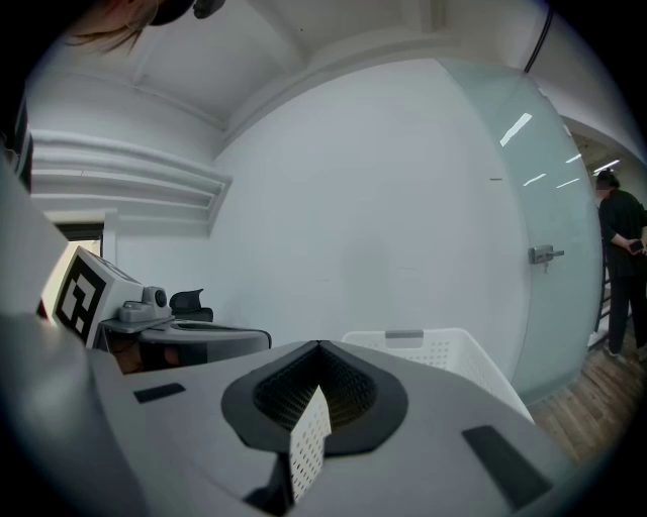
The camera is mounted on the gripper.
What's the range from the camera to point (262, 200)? 1028 millimeters
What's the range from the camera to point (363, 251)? 771 millimeters
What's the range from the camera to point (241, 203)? 1128 millimeters
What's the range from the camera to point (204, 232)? 1371 millimeters
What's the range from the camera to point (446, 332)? 241 millimeters
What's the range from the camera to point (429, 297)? 650 millimeters
